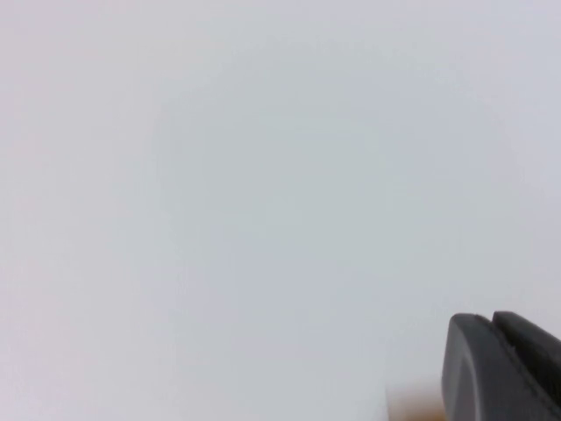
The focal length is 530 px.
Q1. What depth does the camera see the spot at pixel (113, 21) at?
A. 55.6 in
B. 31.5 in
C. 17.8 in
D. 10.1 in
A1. C. 17.8 in

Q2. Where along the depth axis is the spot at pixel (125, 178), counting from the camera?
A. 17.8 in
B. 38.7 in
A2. A. 17.8 in

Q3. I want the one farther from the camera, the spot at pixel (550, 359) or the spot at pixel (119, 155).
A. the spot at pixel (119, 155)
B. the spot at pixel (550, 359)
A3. A. the spot at pixel (119, 155)

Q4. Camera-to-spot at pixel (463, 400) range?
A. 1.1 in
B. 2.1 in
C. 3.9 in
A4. C. 3.9 in

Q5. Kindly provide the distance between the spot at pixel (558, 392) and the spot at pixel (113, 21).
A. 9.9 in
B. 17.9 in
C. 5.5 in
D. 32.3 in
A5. B. 17.9 in

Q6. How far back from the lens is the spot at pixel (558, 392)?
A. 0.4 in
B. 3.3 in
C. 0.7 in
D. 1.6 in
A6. B. 3.3 in

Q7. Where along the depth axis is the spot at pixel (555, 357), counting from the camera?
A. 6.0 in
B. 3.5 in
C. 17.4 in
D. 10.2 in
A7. B. 3.5 in

